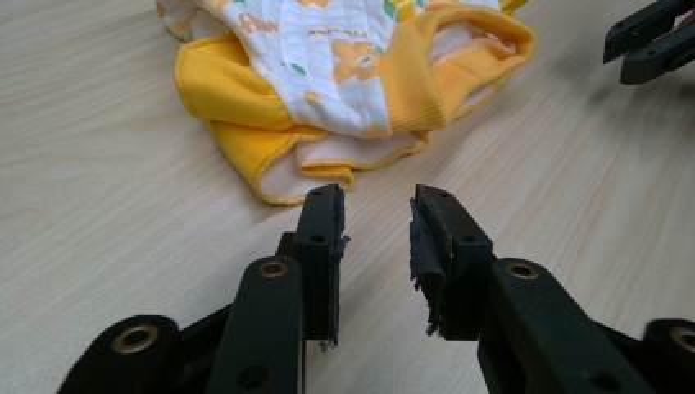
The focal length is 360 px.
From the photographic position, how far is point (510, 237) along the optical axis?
164mm

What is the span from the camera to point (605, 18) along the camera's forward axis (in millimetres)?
326

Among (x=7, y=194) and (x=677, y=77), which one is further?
(x=677, y=77)

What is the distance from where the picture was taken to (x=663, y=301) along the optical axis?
0.532 feet

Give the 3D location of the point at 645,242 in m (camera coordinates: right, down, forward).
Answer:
(0.152, 0.023, 0.180)

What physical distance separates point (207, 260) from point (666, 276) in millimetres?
209

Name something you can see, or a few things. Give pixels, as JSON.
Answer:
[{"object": "thick ribbed yellow band", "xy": [413, 77]}]

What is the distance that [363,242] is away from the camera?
147 millimetres

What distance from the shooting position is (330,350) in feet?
0.398

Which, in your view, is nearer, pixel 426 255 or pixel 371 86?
pixel 426 255

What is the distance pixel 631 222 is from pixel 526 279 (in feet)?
0.546

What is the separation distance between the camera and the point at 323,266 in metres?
0.076

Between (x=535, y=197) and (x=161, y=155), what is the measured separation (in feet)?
0.584

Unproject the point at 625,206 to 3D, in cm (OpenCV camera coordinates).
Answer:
(15.1, 0.5, 19.2)

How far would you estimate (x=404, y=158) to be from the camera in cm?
17.7

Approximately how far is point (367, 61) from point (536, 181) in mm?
109

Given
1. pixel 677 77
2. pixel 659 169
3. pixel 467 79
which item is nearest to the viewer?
pixel 467 79

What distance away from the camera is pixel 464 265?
0.074m
